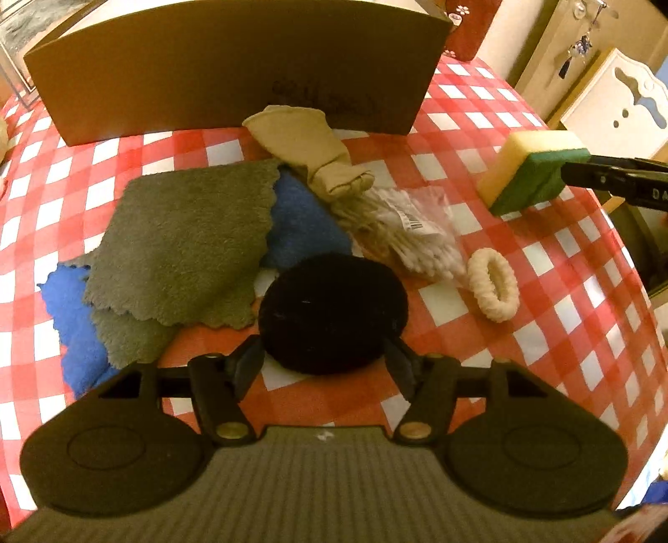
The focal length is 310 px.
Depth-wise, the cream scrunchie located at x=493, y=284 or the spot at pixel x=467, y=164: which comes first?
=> The cream scrunchie located at x=493, y=284
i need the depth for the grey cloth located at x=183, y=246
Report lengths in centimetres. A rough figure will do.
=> 16 cm
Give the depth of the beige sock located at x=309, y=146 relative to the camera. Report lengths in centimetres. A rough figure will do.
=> 19 cm
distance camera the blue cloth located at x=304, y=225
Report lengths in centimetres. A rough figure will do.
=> 18 cm
